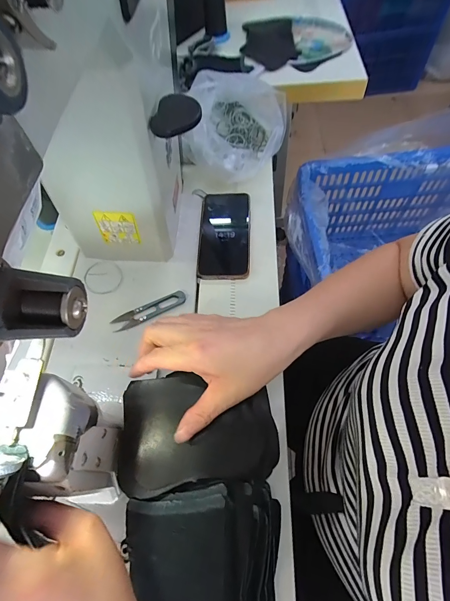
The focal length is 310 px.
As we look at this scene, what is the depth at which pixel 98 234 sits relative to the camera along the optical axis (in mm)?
409

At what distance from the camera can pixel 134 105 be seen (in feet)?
0.869

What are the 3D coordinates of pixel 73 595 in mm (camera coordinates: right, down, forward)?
(-83, 162, 172)

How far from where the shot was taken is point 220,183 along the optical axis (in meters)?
0.512

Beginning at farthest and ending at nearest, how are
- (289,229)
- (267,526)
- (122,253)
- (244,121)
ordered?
1. (289,229)
2. (244,121)
3. (122,253)
4. (267,526)

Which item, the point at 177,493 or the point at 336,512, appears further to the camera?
the point at 336,512

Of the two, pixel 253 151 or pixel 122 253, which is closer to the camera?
pixel 122 253

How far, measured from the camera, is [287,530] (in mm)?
327

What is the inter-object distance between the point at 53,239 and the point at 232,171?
0.299 meters

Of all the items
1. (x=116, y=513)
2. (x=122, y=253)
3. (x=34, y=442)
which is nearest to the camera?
(x=34, y=442)

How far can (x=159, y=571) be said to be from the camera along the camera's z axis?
0.246 metres

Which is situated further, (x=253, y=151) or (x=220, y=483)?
(x=253, y=151)

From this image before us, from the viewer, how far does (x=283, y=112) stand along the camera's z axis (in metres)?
0.541

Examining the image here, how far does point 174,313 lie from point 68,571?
28.6cm

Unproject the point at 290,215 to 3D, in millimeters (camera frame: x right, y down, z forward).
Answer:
(153, -198, 726)

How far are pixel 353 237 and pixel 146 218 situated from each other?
84.2cm

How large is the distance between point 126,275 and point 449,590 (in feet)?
1.410

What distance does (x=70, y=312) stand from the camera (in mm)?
92

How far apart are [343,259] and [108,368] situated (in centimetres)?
83.8

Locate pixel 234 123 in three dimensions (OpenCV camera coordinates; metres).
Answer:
(0.017, -0.308, 0.545)

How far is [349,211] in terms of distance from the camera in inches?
36.96

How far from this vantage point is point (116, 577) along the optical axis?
19.8cm

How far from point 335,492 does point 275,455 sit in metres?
0.096
